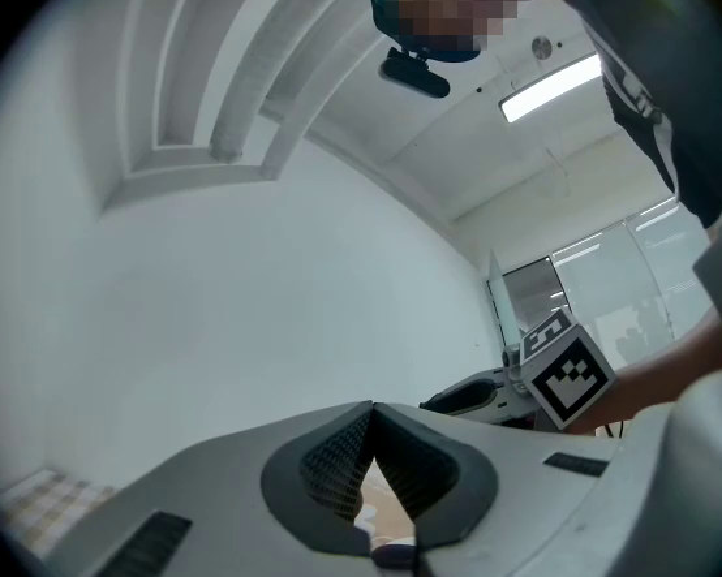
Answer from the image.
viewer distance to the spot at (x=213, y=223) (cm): 63
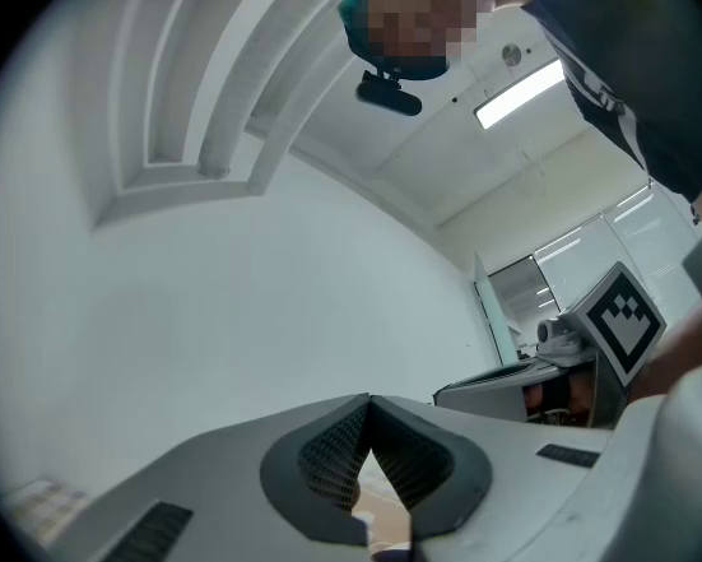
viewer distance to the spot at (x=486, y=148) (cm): 193
